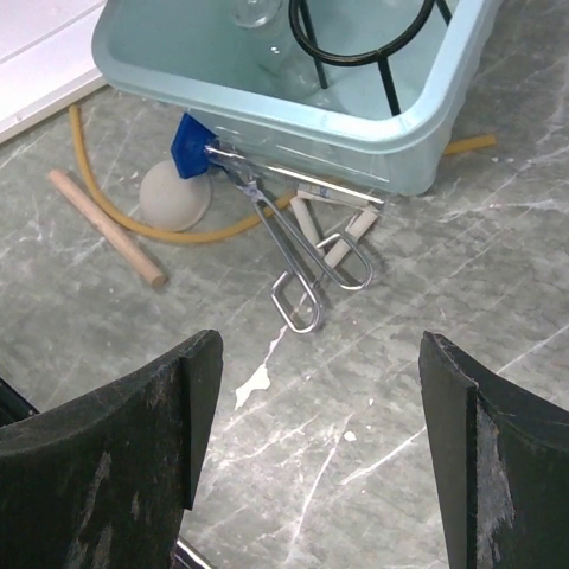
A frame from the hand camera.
Still short of the blue cap near 192,136 after the jaws advance 10 cm straight ahead? Return a boolean. Answer: True
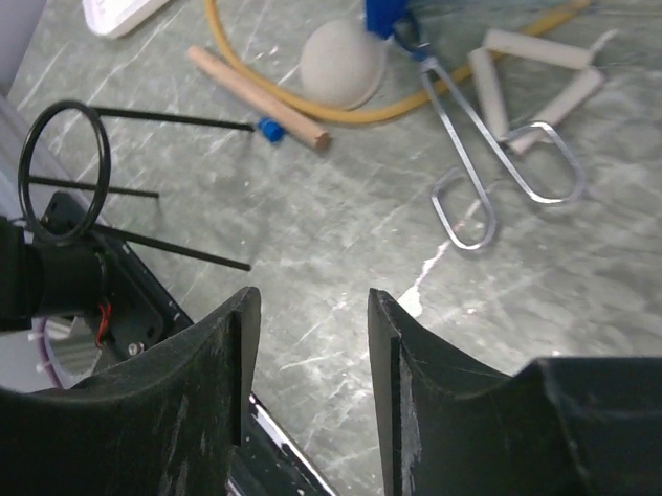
Still short of the tan hose near 331,114 after the jaws advance 30 cm straight ahead? Return a boolean. Answer: False
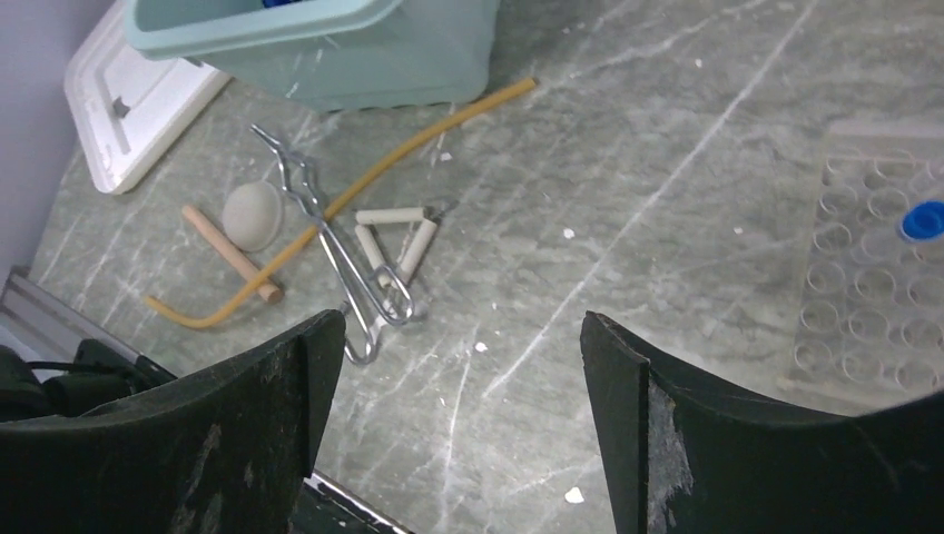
Still short of the tan rubber hose near 512,91 after the jaws advance 12 cm straight ahead? Return a boolean. Answer: True
